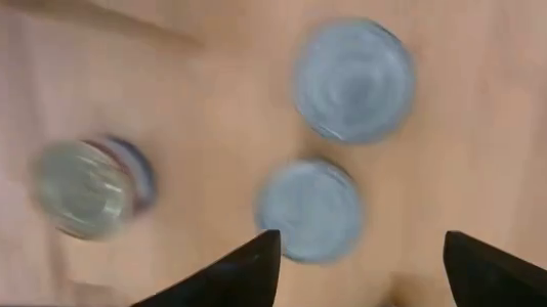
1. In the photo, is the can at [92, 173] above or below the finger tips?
above
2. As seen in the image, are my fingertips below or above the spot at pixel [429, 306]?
above
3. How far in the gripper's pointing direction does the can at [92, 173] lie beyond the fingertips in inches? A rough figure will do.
6 inches
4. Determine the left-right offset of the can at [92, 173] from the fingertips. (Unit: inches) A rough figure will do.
7 inches to the left
